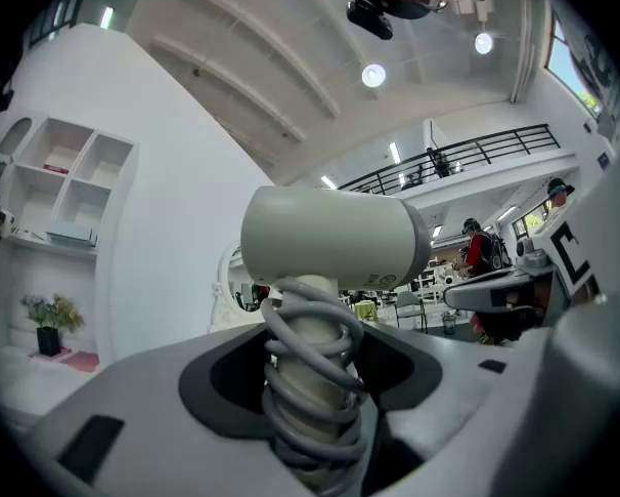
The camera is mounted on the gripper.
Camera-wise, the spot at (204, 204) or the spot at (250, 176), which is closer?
spot at (204, 204)
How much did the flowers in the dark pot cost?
Can't tell from the photo.
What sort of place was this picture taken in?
It is a large indoor space with white walls, a high ceiling and a railed upper level.
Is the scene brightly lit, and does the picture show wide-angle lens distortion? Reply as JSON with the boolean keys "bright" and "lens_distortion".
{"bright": true, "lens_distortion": true}
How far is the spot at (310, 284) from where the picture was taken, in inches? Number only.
3.9
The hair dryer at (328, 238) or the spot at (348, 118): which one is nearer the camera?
hair dryer at (328, 238)
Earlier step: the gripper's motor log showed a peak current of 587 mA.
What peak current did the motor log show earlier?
587 mA
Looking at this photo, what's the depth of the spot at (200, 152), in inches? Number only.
37.8
